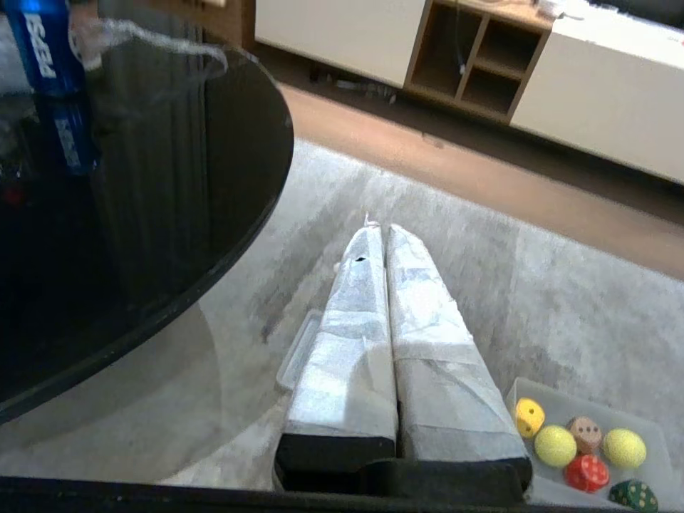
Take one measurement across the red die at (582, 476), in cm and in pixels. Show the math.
Actual size ≈ 6.9 cm
Opposite edges: (568, 485), (604, 463)
Apparent size = √((604 - 568)² + (485 - 463)²) = 42 px
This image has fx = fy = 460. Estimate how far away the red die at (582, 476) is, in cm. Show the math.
Depth = focal length · actual size / apparent size = 460 · 6.9 / 42 = 75.6 cm
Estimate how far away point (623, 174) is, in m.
1.591
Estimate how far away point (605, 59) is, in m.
1.310
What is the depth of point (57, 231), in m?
0.416
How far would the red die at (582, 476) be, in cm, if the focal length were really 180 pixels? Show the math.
Depth = focal length · actual size / apparent size = 180 · 6.9 / 42 = 29.6 cm
